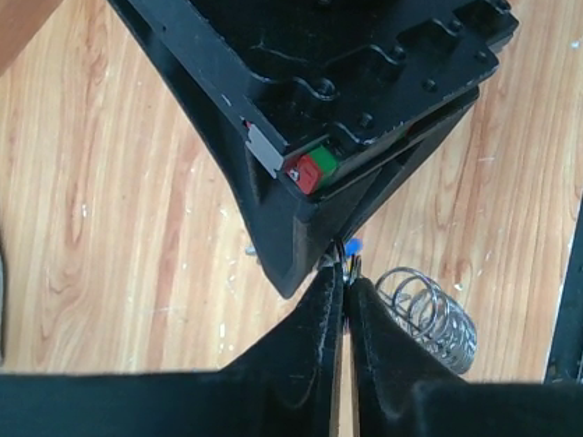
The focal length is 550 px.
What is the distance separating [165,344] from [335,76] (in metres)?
0.346

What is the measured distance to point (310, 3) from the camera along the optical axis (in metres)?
0.101

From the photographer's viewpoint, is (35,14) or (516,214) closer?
(516,214)

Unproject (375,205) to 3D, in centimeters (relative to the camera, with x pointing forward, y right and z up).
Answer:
(15.7, 2.5, 0.4)

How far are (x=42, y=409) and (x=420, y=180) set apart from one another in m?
0.308

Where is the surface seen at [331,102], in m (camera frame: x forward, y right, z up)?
(0.097, 0.007, 0.021)

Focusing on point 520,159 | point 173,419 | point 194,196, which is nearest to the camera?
point 173,419

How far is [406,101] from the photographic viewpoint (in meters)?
0.105

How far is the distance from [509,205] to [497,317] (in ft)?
0.214

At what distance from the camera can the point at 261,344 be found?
94mm

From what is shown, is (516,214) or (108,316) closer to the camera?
(516,214)

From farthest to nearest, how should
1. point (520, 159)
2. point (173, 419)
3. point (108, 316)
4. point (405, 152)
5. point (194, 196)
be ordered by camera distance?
1. point (108, 316)
2. point (194, 196)
3. point (520, 159)
4. point (405, 152)
5. point (173, 419)

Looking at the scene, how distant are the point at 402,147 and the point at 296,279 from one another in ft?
0.218

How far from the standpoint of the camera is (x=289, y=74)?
0.094m

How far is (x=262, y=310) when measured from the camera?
1.228ft

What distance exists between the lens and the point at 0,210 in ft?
1.592

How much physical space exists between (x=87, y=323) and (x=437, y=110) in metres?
0.390

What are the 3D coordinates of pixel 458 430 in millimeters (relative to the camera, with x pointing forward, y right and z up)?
(32, 10, -13)

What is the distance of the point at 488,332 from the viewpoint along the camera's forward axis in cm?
30.8

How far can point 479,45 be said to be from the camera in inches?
4.62

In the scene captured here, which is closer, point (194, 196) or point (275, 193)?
point (275, 193)

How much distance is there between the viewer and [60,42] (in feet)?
1.494

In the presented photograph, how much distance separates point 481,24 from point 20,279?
1.485ft
